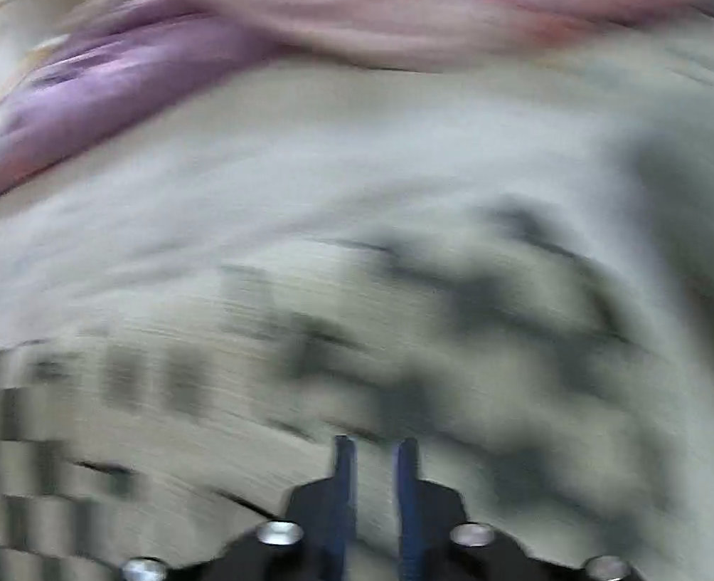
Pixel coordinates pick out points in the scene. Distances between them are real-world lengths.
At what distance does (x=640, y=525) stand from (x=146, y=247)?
1.721 ft

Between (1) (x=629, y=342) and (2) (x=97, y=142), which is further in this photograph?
(2) (x=97, y=142)

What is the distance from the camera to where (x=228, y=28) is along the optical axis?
595 millimetres

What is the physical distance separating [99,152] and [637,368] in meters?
0.84

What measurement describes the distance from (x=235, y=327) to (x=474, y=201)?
23.4cm

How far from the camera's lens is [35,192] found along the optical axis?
69.1 centimetres

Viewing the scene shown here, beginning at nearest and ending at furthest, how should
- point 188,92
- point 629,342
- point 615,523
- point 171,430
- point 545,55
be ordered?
point 615,523, point 629,342, point 171,430, point 545,55, point 188,92

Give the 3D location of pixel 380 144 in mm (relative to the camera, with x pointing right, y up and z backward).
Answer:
(24, 156, -450)

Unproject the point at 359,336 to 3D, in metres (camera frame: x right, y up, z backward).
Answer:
(0.002, -0.034, -0.324)

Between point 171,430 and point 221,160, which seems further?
point 221,160

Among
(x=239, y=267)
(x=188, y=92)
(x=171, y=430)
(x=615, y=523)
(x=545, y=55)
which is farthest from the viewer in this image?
(x=188, y=92)

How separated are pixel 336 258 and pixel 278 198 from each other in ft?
0.38

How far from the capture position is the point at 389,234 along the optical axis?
1.231 ft

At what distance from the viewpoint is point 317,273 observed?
370 millimetres

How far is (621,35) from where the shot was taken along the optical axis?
0.51m

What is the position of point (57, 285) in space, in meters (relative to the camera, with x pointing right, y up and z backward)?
(-0.389, 0.019, -0.475)

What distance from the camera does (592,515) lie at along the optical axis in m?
0.21

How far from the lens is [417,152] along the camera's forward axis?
0.43 m

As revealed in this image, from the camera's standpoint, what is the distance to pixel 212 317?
0.37 m

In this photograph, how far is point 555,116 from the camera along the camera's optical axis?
421 millimetres

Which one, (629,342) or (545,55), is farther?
(545,55)

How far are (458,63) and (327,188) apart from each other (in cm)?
23.7

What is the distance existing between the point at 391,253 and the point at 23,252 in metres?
0.61
